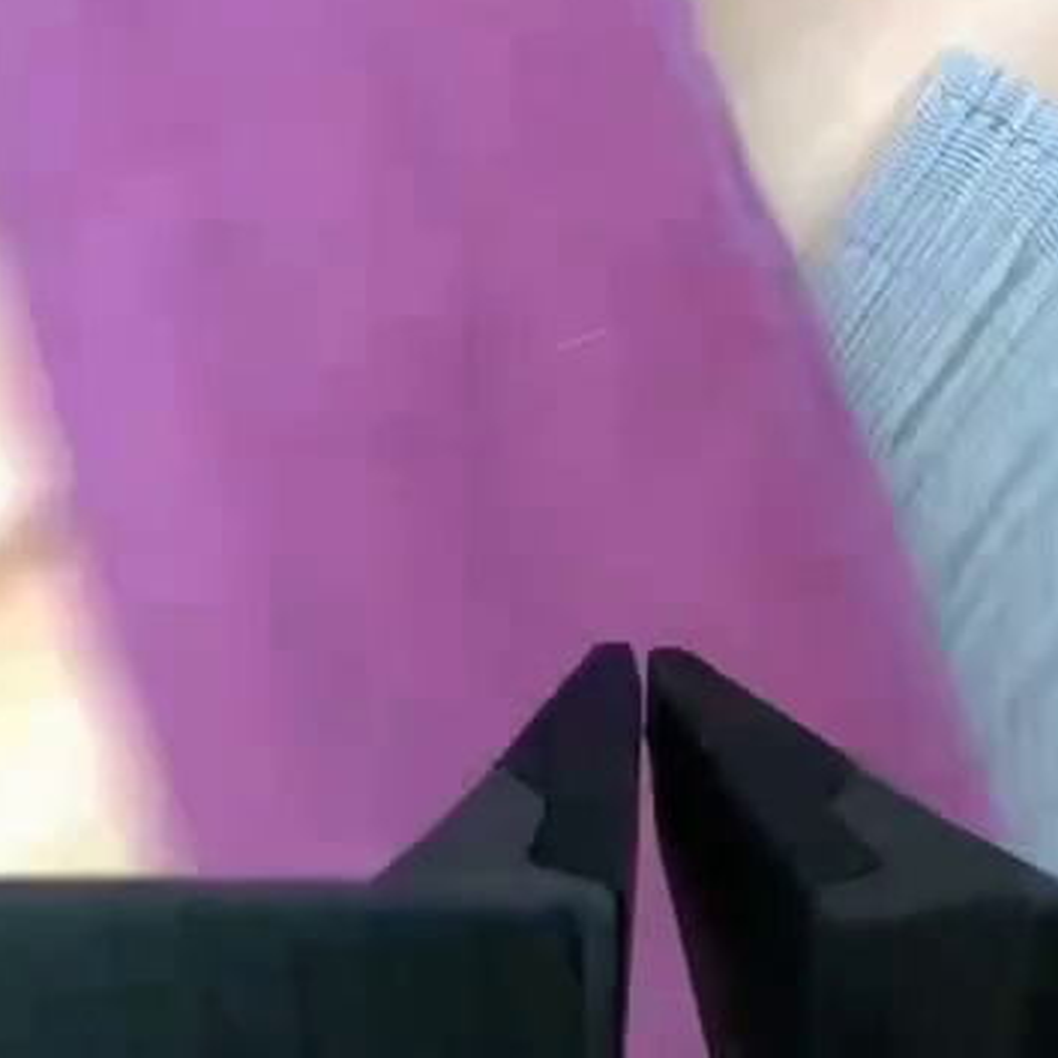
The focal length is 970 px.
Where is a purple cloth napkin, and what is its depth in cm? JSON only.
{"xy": [454, 418], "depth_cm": 16.2}
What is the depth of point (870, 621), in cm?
15.2
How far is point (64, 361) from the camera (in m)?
0.175
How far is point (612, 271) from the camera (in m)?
0.157
